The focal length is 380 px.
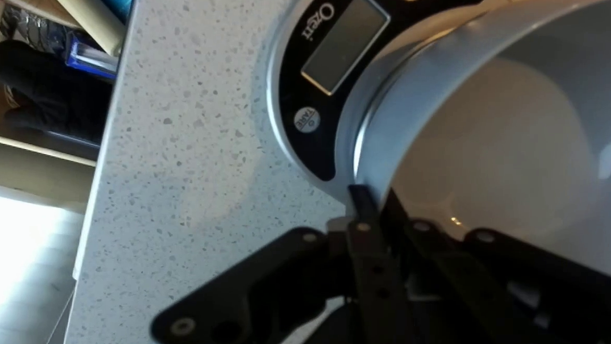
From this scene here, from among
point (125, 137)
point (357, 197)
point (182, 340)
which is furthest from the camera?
point (125, 137)

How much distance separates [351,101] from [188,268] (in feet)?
0.54

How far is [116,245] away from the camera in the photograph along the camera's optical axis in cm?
25.7

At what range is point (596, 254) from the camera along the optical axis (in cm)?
22.5

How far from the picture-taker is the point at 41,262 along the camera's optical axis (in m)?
0.68

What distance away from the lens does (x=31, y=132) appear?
2.505ft

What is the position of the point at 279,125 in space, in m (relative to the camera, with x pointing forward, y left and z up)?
(0.222, 0.015, 0.027)

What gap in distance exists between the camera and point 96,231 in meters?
0.25

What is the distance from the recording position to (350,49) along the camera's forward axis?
0.21 m

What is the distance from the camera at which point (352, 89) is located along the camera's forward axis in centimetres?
22.2

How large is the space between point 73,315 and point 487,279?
0.29m

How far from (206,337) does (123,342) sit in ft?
0.85

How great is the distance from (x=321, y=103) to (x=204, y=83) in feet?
0.23

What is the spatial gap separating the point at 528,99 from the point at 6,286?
0.77m

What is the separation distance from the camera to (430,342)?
82 millimetres

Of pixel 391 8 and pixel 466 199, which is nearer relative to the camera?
pixel 391 8

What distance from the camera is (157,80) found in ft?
0.71

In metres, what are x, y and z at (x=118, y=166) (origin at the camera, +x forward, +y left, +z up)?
(0.234, 0.116, 0.003)

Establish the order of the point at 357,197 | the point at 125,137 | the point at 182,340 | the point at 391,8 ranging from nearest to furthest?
the point at 182,340 → the point at 357,197 → the point at 391,8 → the point at 125,137

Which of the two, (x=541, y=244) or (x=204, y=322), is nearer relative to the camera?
(x=204, y=322)

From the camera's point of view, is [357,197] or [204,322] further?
[357,197]

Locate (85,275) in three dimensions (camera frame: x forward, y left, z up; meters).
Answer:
(0.262, 0.152, -0.071)

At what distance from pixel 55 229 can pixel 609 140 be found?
34.40 inches
